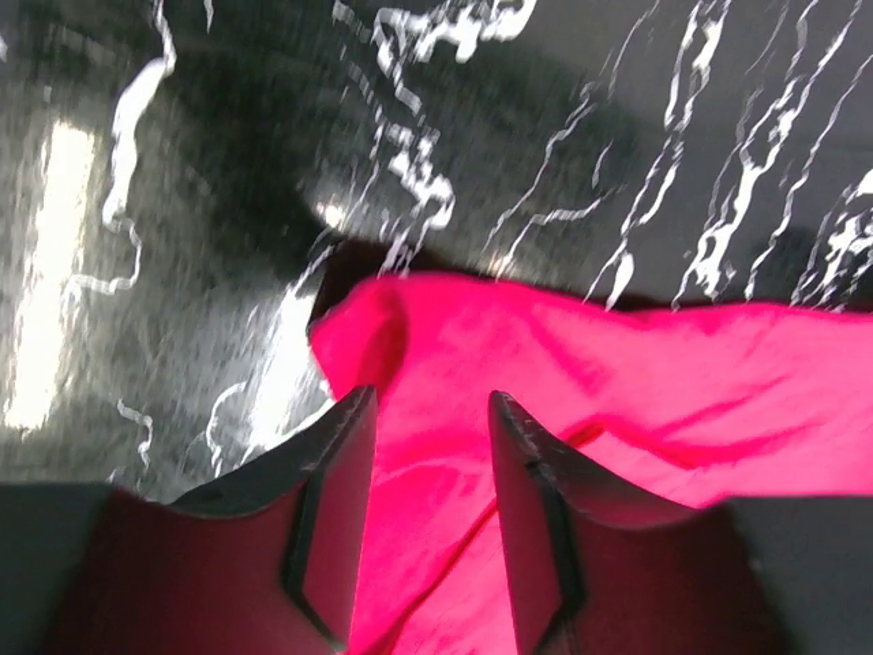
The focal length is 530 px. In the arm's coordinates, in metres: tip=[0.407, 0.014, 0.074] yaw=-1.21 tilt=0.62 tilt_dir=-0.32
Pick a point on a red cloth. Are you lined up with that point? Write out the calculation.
Red cloth: pixel (729, 401)
Going straight down, the gripper lands at: (372, 332)
Offset right in the picture: about 0.212 m
Offset up in the picture: about -0.078 m
Picture right, in the arm's axes = (cos(yaw), sin(yaw)) = (cos(-1.21), sin(-1.21)) = (0.353, -0.936)
Picture up, in the arm's axes = (-sin(yaw), cos(yaw)) = (0.936, 0.353)
Move = offset right * picture right + offset up * picture up = 0.212 * (0.353, -0.936) + (-0.078) * (0.936, 0.353) = (0.002, -0.226) m
Target = tip + move = (0.407, 0.014) + (0.002, -0.226) = (0.409, -0.212) m
Length of the move = sqrt(0.002^2 + (-0.226)^2) = 0.226 m
Lined up (within 0.02 m)? 0.226 >= 0.02, so no
